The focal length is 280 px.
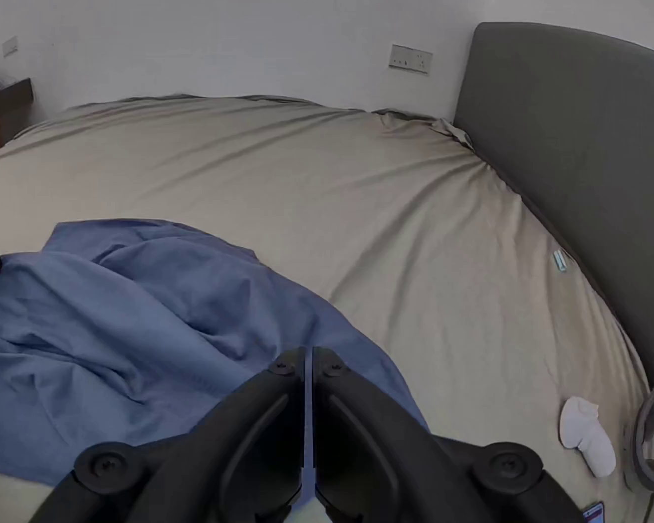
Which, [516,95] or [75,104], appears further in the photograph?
[75,104]

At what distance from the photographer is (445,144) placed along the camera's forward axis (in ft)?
2.982

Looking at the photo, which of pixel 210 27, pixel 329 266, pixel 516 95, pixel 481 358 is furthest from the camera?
pixel 210 27

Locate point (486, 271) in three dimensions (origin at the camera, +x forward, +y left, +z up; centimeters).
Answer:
(42.5, -26.3, -2.2)

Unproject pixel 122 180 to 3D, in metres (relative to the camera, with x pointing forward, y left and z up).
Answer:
(0.480, 0.433, 0.163)

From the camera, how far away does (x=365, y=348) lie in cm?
28.1

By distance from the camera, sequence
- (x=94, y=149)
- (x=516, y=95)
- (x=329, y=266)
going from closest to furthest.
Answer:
(x=329, y=266) → (x=94, y=149) → (x=516, y=95)

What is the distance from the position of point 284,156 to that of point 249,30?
2.337 feet

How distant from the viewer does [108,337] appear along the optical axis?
21.3 centimetres

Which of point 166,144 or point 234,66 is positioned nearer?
point 166,144

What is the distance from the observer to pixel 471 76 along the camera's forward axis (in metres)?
0.883

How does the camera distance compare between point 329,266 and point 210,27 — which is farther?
point 210,27

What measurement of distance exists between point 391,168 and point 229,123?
20.32 inches

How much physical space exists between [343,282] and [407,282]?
0.301 ft

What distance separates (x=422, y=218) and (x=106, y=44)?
4.893ft

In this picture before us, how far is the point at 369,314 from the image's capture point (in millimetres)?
340

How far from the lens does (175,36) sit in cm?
80.1

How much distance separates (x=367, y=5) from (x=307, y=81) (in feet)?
1.345

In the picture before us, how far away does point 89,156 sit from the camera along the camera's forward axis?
21.48 inches

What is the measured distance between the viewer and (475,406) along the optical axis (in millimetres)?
262

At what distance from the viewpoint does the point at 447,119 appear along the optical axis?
110.2 cm

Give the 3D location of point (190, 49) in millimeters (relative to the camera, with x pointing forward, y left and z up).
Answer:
(853, 555, 868)

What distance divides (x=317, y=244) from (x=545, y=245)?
1.680ft
